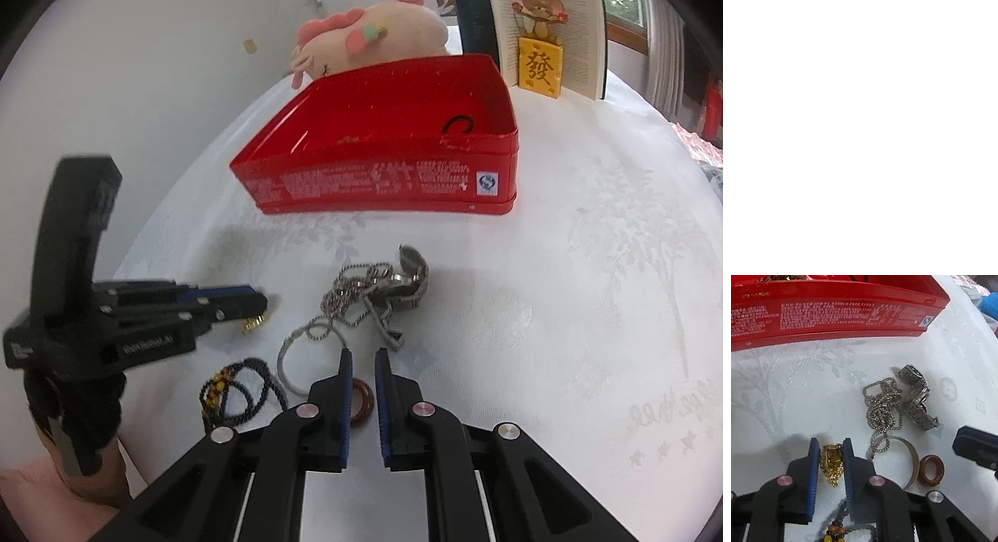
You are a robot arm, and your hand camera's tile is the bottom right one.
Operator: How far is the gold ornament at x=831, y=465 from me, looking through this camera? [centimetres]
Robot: I'd estimate 12.4 cm.
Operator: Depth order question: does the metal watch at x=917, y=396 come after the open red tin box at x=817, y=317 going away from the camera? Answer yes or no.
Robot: Yes.
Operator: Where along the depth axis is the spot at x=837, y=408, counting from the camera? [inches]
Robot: About 6.2 in.
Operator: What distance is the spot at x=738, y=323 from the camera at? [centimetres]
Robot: I'd say 11.1 cm.
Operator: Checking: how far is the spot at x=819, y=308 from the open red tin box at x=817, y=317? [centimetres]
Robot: I get 1.1 cm.
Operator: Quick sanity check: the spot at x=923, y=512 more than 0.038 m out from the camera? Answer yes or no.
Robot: Yes.
